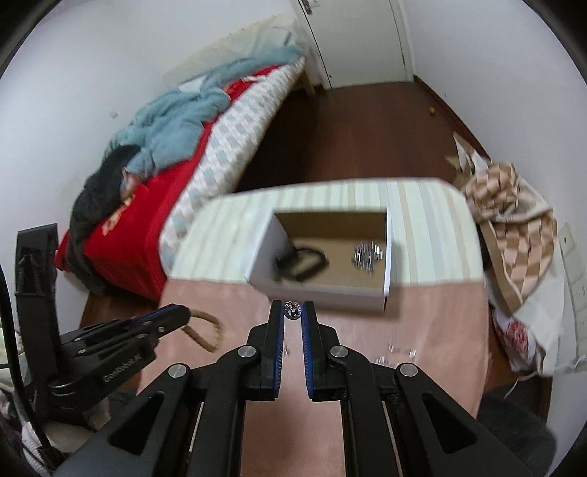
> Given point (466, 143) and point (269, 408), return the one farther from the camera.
point (466, 143)
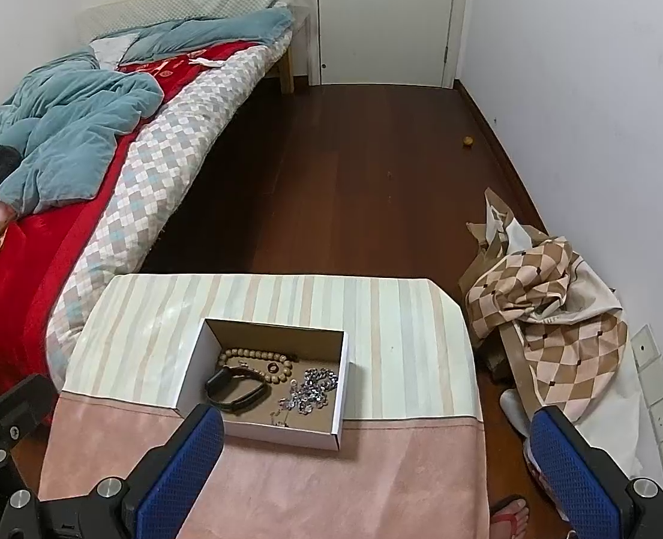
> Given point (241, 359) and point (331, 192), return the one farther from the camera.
point (331, 192)
